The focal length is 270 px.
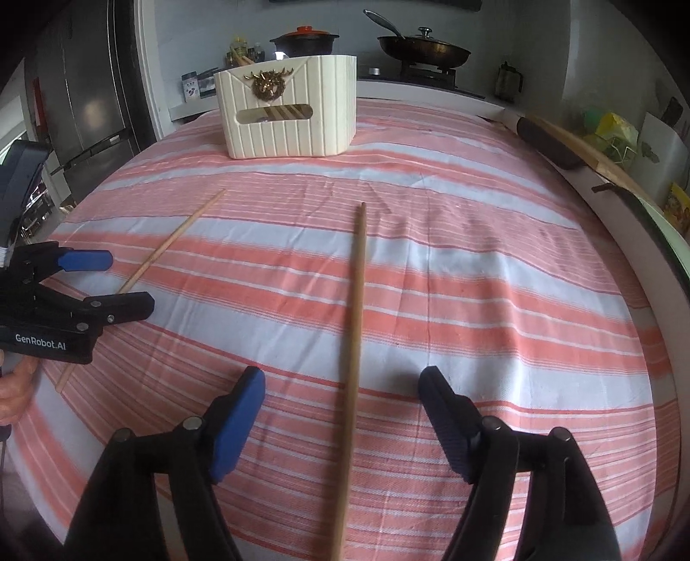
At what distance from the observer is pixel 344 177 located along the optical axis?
0.237 metres

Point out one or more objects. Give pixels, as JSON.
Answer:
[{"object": "fridge", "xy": [86, 86]}, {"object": "pan", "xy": [425, 49]}, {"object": "pot", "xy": [304, 41]}]

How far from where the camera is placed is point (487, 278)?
0.152 meters

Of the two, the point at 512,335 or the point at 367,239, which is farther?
the point at 367,239

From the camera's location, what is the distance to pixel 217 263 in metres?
0.168

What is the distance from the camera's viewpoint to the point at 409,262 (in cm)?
16.5

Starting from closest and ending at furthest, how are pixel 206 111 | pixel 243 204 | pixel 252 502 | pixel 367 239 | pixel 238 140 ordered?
pixel 252 502, pixel 367 239, pixel 243 204, pixel 238 140, pixel 206 111

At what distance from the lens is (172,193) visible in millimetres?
244

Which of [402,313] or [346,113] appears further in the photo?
[346,113]

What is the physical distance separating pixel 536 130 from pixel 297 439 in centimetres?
60.4

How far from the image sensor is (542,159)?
0.337 m

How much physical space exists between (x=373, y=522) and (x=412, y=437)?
4.1 cm

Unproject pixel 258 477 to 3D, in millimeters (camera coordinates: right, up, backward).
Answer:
(-34, -75, -89)

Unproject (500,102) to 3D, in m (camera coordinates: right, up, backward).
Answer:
(0.526, 0.645, -0.572)

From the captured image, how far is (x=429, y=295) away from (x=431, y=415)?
0.074 meters

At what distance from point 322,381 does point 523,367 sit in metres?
0.107

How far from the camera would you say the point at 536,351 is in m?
0.120

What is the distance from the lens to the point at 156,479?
8.1 centimetres
